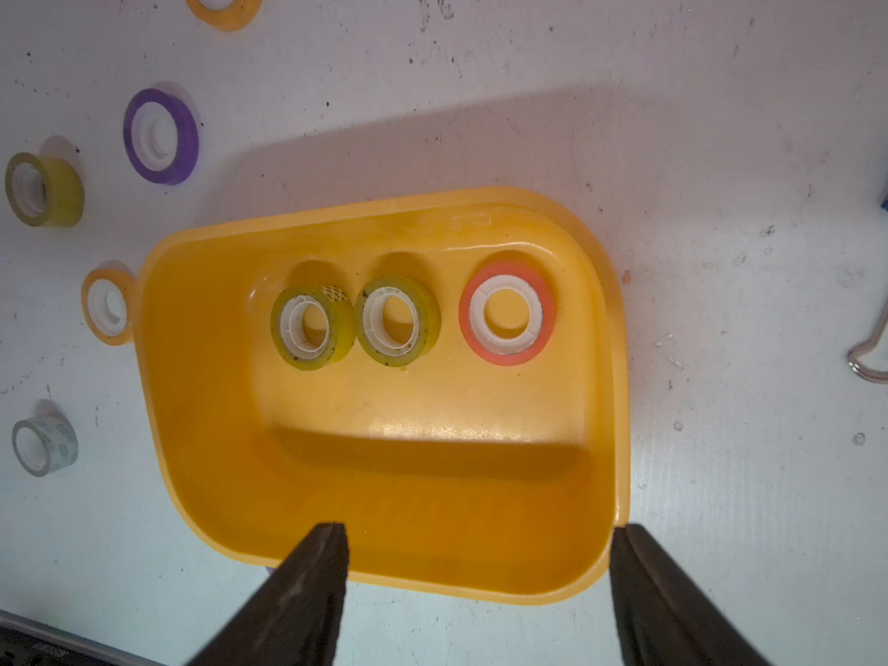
the orange-red roll at (507, 357) width, estimated (m) = 0.052
range the yellow-green roll at (338, 337) to the orange-red roll at (507, 357) (m) = 0.100
